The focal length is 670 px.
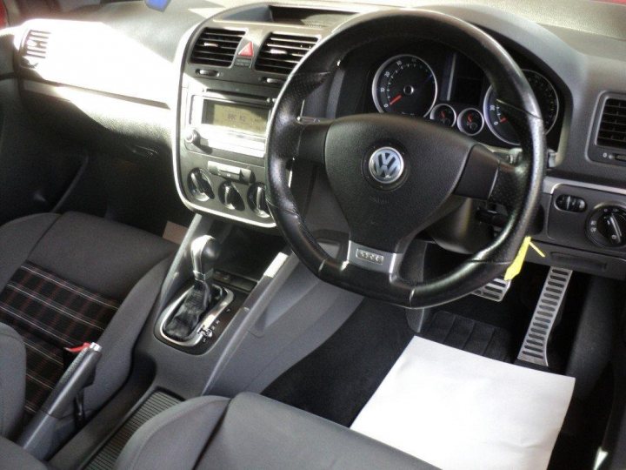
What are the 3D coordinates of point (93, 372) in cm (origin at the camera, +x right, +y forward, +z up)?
(-42, 130, -26)

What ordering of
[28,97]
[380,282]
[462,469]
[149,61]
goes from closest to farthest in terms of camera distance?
[380,282] < [462,469] < [149,61] < [28,97]

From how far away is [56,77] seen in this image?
1831 mm

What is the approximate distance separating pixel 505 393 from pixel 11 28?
1700mm

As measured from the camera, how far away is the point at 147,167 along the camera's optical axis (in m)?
2.22

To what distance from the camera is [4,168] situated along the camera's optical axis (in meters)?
2.00

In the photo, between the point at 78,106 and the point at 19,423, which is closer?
the point at 19,423

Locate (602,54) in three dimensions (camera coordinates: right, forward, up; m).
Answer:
(0.48, 1.12, 0.30)

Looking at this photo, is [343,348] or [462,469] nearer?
[462,469]

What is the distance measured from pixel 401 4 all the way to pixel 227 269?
67 cm

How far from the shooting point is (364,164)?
100 centimetres

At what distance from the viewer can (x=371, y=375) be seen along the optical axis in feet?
5.39

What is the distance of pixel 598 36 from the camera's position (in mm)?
1196

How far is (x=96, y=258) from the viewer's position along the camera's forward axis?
1631mm

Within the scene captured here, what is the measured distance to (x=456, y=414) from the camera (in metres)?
1.44

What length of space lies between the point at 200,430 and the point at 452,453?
56 centimetres

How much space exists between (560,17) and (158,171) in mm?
1332

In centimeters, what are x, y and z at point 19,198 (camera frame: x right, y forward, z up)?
(-90, 208, 11)

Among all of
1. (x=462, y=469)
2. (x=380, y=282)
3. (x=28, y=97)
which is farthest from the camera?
(x=28, y=97)

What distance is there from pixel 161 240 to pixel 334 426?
0.77 meters

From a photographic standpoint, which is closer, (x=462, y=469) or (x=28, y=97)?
(x=462, y=469)

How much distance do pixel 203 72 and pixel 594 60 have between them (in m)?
0.74

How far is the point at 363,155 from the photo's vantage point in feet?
3.29
